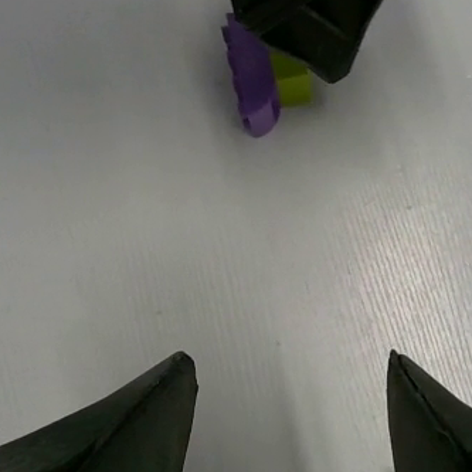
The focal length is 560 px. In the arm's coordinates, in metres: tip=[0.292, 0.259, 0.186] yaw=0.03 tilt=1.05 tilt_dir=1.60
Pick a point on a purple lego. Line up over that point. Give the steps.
Purple lego: pixel (248, 54)
Where the gripper would land: (304, 382)
Offset right in the picture ≈ -0.033 m
Offset up in the picture ≈ 0.180 m
Picture right, in the arm's axes = (cos(yaw), sin(yaw)) = (cos(0.03), sin(0.03)) = (1.000, 0.030)
Picture up, in the arm's axes = (-sin(yaw), cos(yaw)) = (-0.030, 1.000)
Move = offset right × picture right + offset up × picture up = -0.033 × (1.000, 0.030) + 0.180 × (-0.030, 1.000) = (-0.038, 0.179) m
Target = tip + move = (0.292, 0.259) + (-0.038, 0.179) = (0.254, 0.438) m
Distance to move = √((-0.038)² + 0.179²) = 0.183 m
Lined up already (within 0.02 m)? 0.183 ≥ 0.02, so no
